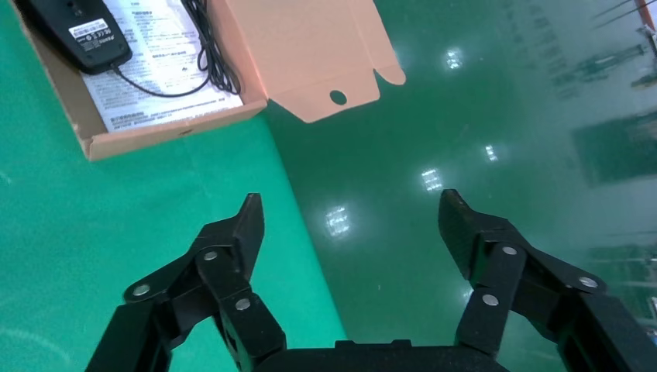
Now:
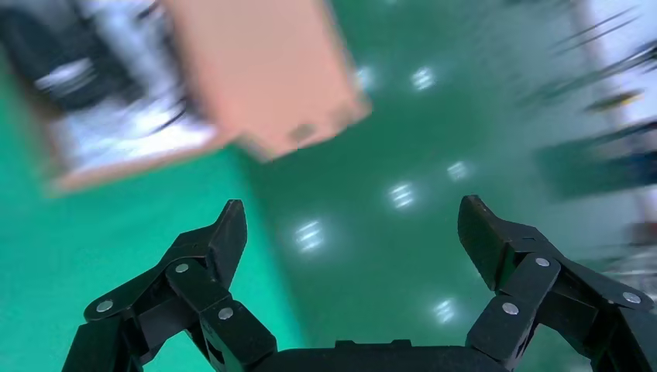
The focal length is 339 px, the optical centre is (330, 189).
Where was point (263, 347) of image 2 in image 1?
on the gripper
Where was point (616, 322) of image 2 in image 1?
on the gripper
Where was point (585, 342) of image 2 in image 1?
on the gripper
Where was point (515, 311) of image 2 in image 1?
on the gripper
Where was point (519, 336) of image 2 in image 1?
on the gripper
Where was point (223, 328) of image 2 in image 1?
on the gripper
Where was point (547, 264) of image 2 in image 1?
on the gripper
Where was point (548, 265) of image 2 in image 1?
on the gripper
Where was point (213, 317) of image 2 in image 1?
on the gripper
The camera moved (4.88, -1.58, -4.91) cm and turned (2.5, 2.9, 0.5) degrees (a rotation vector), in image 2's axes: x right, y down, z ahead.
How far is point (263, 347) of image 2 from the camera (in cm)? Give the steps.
In image 1: it moves with the camera, so can't triangulate
Estimated depth ≈ 7.2 cm
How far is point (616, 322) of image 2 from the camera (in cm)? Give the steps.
In image 1: it moves with the camera, so can't triangulate
Estimated depth ≈ 8.1 cm
